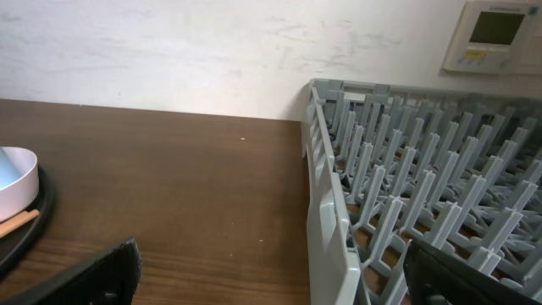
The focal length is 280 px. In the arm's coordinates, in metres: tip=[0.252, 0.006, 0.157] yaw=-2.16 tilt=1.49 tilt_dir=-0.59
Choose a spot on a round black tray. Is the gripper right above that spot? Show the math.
Round black tray: pixel (18, 241)
Going straight down, the gripper lands: below the image
Gap right in the image: about -0.257 m
Gap up in the image: about 0.138 m
Image right, in the arm's axes = (cos(yaw), sin(yaw)) = (cos(-2.16), sin(-2.16)) = (-0.556, -0.831)
Image up, in the arm's axes = (-sin(yaw), cos(yaw)) = (0.831, -0.556)
Move = gap right * image right + gap up * image up = -0.257 * (-0.556, -0.831) + 0.138 * (0.831, -0.556) = (0.258, 0.137) m
New position = tip + move = (0.252, 0.006) + (0.258, 0.137) = (0.510, 0.143) m
Distance to move = sqrt(0.258^2 + 0.137^2) = 0.292 m
Lined up (within 0.02 m)? 0.292 >= 0.02, so no
